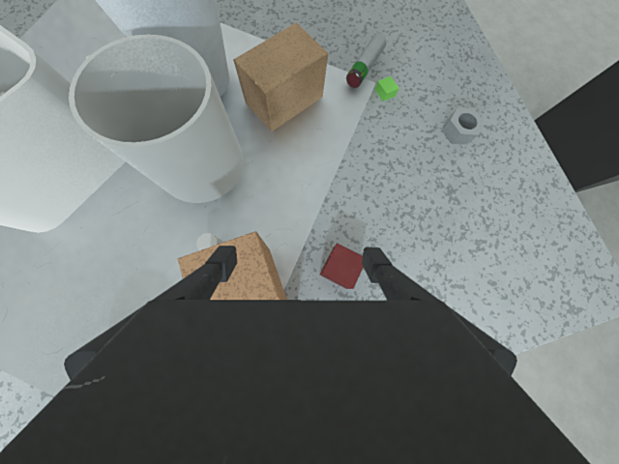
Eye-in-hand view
The estimated distance from the battery at column 366, row 61 to the cap at column 207, row 241 is 24.9 centimetres.
Of the battery at column 366, row 61 and point column 103, row 232, the one nearer the lens is point column 103, row 232.
Seen from the camera, of the block at column 342, row 267 and point column 534, row 235 the further one is point column 534, row 235.
The image puts the mug at column 154, row 105 at a depth of 20.0 centimetres.
